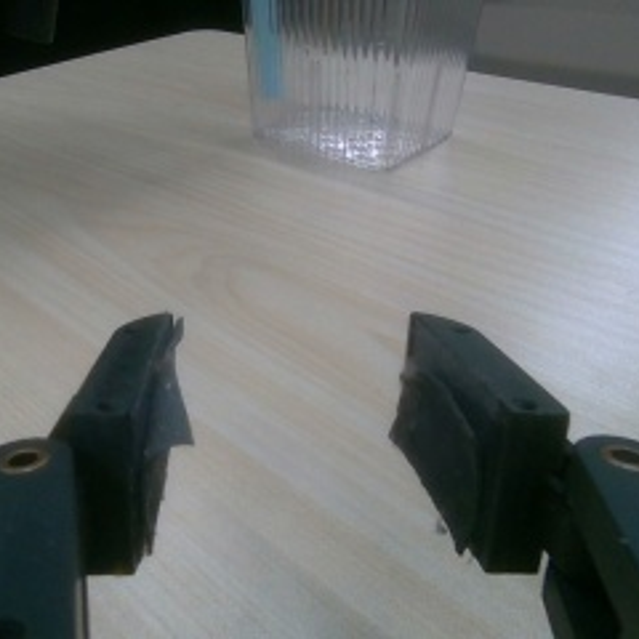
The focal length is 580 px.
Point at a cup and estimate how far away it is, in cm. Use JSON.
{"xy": [355, 59], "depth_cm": 28.9}
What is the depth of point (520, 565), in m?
0.08
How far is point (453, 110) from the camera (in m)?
0.34
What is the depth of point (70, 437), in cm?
7.1
